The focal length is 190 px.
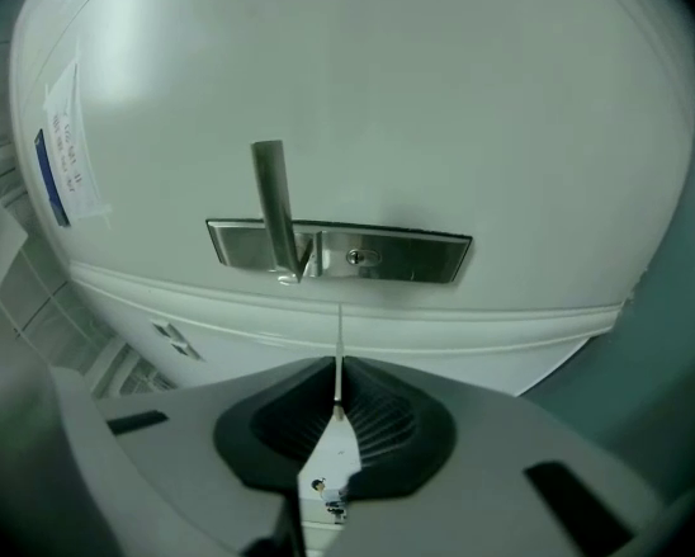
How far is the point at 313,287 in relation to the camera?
270mm

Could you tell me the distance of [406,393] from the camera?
0.213ft

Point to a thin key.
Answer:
[340, 341]

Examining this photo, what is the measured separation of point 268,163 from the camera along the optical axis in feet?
0.361

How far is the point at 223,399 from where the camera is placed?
0.176ft

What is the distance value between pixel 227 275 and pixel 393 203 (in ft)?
0.850

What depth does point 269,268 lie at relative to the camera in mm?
239

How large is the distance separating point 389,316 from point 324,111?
0.282 m

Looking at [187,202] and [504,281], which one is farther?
[504,281]

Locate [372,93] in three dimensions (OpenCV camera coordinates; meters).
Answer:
(0.022, -0.155, 0.120)

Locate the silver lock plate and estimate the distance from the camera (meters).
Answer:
[340, 253], 0.216 meters

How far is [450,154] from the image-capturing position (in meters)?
0.148

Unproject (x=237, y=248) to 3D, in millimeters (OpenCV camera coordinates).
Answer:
(-141, -38, 223)

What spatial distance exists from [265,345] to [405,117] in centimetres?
45.7

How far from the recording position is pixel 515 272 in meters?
0.231

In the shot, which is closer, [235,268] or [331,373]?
[331,373]

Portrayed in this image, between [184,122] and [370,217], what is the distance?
0.769ft

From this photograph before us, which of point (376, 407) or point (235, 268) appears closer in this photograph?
point (376, 407)

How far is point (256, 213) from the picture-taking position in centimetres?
20.0
